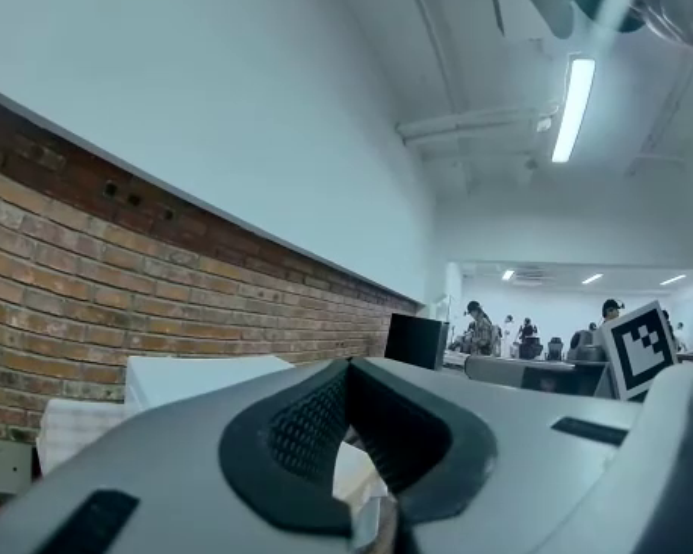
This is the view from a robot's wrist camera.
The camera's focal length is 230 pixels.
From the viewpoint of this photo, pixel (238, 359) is 65.5 centimetres away.
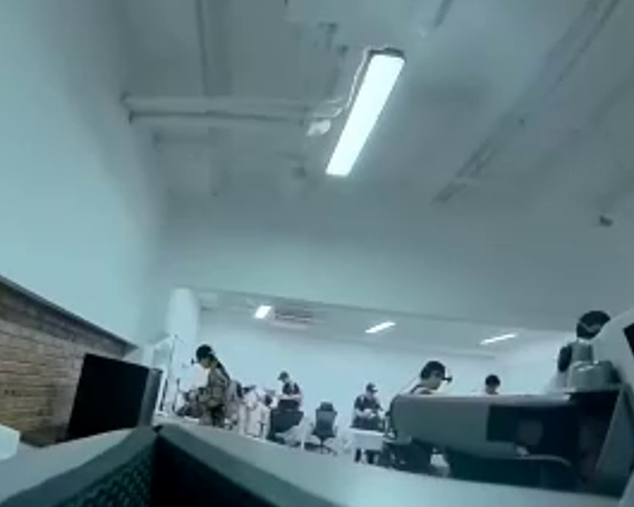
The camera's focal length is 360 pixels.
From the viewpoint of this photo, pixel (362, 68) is 206.8 centimetres away.
